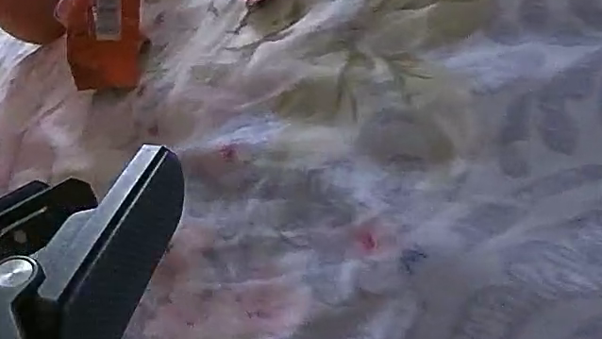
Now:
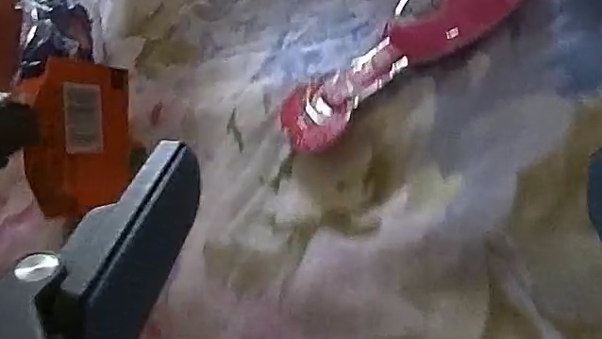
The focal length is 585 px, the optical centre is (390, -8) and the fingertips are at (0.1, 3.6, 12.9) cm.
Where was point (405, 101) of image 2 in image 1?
out of view
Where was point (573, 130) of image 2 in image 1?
out of view
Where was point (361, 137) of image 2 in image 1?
out of view
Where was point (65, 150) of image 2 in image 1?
[95, 38]
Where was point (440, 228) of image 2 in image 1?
[324, 23]
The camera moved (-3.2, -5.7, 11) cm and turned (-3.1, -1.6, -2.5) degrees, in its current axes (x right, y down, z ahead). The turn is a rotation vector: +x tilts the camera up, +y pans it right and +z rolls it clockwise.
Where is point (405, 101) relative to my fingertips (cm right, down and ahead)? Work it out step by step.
Same point in image 1: out of view, so can't triangulate
Estimated depth ≈ 16.6 cm
Right of the camera = (x - centre x) · depth / focal length = (405 - 390) · 16.6 / 585 = 0.4 cm
Down from the camera = (y - centre y) · depth / focal length = (101 - (-8)) · 16.6 / 585 = 3.1 cm
Offset = (right, down, depth) - fingertips = (0.4, 3.1, 16.6) - (0.1, 3.6, 12.9) = (0.3, -0.5, 3.7) cm
Would closing now pinch that exact spot? no
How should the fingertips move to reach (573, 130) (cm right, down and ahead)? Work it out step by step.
Same point in image 1: out of view, so can't triangulate
Estimated depth ≈ 13.5 cm
Right of the camera ≈ 4.5 cm
Down from the camera ≈ 3.4 cm
Offset = (right, down, depth) - fingertips = (4.5, 3.4, 13.5) - (0.1, 3.6, 12.9) = (4.4, -0.2, 0.6) cm
Would closing now pinch that exact spot? maybe
